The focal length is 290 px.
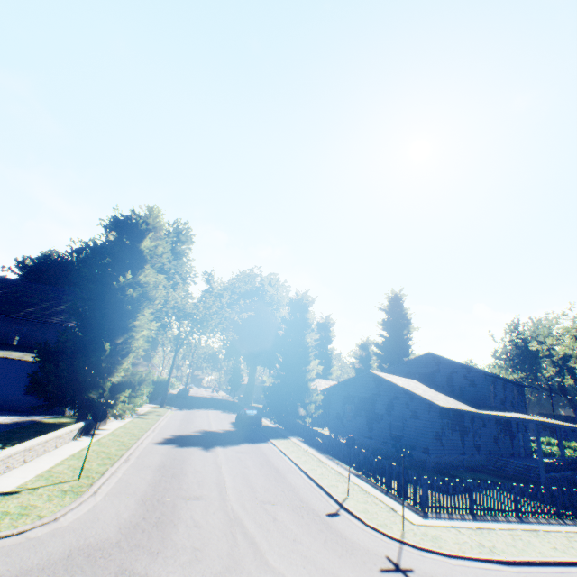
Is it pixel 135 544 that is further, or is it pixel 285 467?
pixel 285 467

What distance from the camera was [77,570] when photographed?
18.8 feet

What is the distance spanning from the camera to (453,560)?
325 inches

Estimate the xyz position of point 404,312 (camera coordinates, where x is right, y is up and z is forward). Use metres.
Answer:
(21.28, -4.39, 53.00)

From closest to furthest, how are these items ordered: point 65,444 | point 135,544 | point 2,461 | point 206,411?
1. point 135,544
2. point 2,461
3. point 65,444
4. point 206,411

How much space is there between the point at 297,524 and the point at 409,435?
52.4 feet

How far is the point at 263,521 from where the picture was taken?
8.98 metres

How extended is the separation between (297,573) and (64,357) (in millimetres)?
17217

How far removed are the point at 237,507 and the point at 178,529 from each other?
99.2 inches

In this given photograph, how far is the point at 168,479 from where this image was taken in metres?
11.5

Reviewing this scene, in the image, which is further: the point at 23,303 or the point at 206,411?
the point at 206,411

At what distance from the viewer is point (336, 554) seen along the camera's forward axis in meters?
7.66

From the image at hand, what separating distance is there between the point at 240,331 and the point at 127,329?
143 ft

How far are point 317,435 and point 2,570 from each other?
20279 mm

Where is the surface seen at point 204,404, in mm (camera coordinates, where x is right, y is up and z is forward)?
(-13961, -19187, 47781)

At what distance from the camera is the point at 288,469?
15508mm

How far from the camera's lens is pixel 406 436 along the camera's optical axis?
2205 centimetres

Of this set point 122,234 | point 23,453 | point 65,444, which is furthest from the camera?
point 122,234

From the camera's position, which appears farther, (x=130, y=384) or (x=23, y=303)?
(x=23, y=303)

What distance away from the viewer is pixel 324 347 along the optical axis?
201ft

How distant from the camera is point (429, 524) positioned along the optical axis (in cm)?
1043

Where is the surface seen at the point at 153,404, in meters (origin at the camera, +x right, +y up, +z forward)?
(-16.94, -14.56, 36.25)

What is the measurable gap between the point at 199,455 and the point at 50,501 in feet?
27.3
